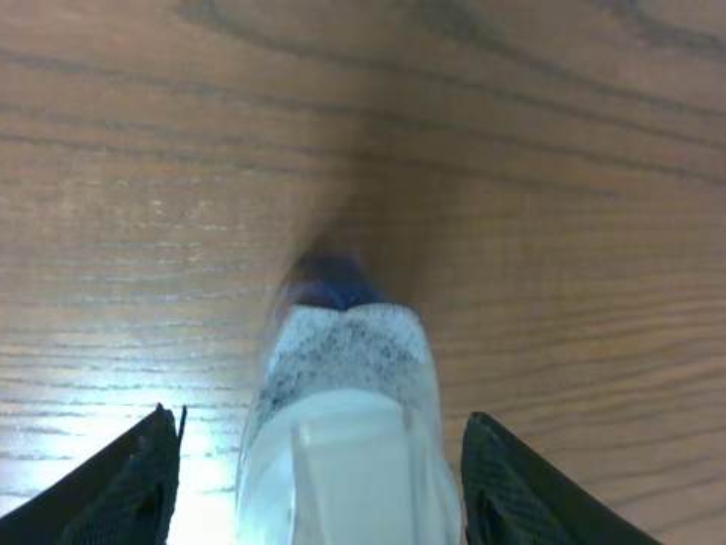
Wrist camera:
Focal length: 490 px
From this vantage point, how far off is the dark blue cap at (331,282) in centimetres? 20.8 cm
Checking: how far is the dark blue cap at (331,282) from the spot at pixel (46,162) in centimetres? 12.6 cm
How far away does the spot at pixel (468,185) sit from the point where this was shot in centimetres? 21.3 cm
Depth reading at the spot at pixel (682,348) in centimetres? 23.5 cm
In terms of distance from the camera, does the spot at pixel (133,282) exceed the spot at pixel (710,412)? no
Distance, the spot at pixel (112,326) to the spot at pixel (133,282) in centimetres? 2.1 cm
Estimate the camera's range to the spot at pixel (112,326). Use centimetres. 19.6 cm
